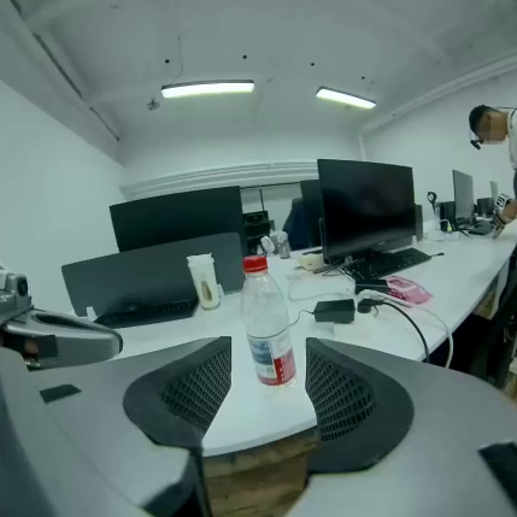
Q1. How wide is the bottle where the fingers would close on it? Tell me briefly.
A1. About 6.0 cm across.

